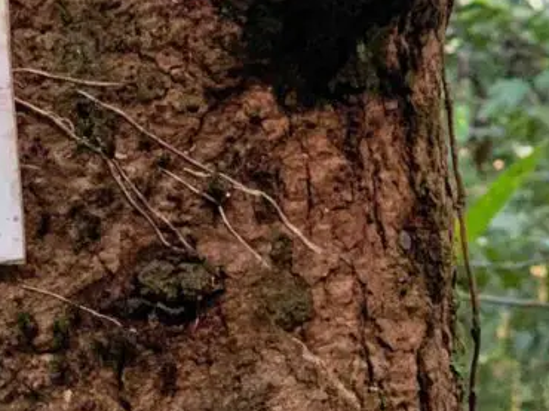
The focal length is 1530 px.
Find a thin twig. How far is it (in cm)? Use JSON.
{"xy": [202, 168], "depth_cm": 59.3}
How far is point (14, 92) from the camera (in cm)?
59.0
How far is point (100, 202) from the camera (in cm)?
59.1
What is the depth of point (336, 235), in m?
0.606
